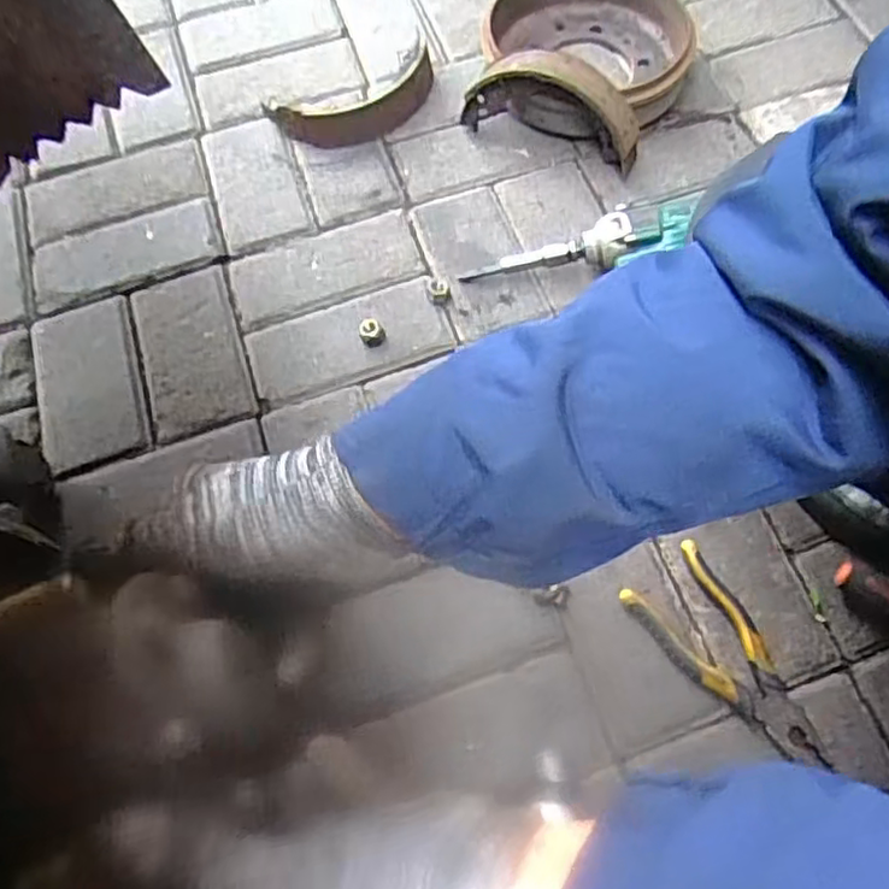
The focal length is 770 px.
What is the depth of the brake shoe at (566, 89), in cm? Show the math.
Edge pixels: (466, 92), (638, 143)
Physical size parallel to the image plane: about 19.5 cm
Apparent size = sqrt((638 - 466)^2 + (143 - 92)^2) = 179 px
Distance = focal length * physical size / apparent size = 770 * 19.5 / 179 = 83.9 cm
